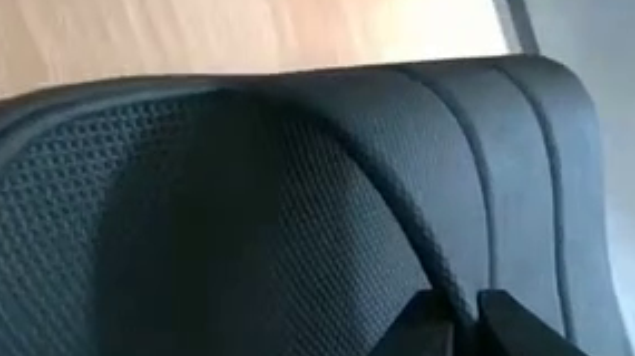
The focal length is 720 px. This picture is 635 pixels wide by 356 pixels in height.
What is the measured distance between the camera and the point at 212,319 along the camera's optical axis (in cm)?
11.6

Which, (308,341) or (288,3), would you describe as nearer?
(308,341)

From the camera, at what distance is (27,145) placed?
0.100 metres

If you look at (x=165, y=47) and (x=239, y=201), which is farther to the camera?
(x=165, y=47)

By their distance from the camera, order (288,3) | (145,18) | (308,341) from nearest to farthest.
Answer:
(308,341) → (145,18) → (288,3)

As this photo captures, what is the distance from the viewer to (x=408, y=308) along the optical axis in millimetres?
96

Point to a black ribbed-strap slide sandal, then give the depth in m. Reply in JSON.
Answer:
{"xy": [208, 245], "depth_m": 0.116}

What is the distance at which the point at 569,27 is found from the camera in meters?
2.037

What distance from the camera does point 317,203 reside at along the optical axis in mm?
126

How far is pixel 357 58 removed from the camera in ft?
0.813

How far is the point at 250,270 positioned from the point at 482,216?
4.2 centimetres

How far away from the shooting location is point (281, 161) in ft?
0.402

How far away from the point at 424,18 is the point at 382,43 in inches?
1.01

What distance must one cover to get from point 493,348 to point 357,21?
184 mm

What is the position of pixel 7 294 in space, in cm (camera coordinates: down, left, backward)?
(1.5, 3.9, -9.7)

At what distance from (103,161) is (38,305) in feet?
0.070

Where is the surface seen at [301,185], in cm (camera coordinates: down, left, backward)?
(0.1, 0.2, -12.4)

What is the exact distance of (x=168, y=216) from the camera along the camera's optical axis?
0.112 meters
